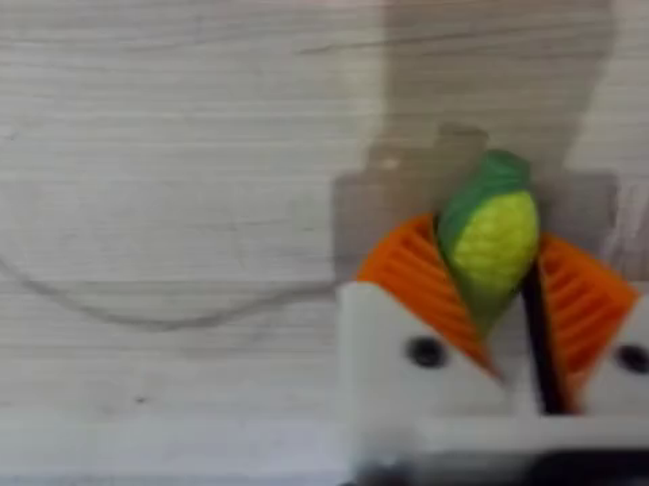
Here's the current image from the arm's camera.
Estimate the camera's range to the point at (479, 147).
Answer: 17.6 centimeters
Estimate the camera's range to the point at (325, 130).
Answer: 17.5 centimeters
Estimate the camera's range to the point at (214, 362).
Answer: 22.6 centimeters
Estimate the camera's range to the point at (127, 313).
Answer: 21.5 centimeters
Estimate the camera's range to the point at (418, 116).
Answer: 17.2 centimeters
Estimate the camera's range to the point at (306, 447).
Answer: 25.0 centimeters
